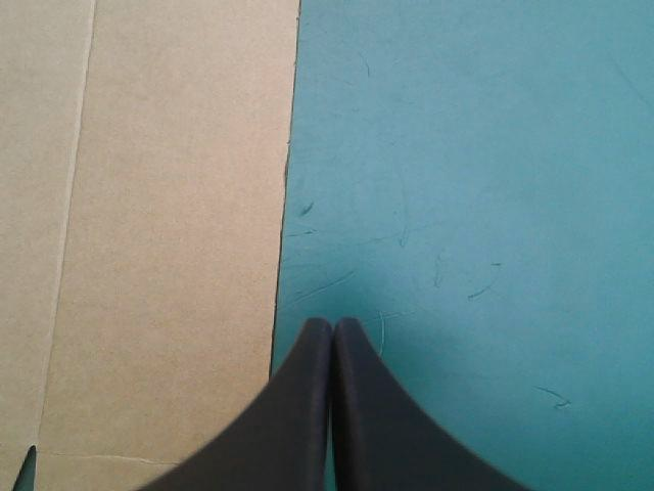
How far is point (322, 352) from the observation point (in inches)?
3.92

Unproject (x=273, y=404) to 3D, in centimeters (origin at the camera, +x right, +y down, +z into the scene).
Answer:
(-0.8, 2.9, 8.1)

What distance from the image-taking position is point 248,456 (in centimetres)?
6.6

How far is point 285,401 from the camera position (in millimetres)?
82

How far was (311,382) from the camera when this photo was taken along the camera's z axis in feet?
0.290

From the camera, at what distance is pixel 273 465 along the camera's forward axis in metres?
0.064

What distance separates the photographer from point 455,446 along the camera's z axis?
2.79 inches

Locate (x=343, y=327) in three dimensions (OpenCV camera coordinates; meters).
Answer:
(0.004, 0.024, 0.112)

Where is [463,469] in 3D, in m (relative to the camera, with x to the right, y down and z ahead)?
(0.017, 0.031, 0.064)

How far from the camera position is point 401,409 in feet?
0.264

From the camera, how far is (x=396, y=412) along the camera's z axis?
0.079m

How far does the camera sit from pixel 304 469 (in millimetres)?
63
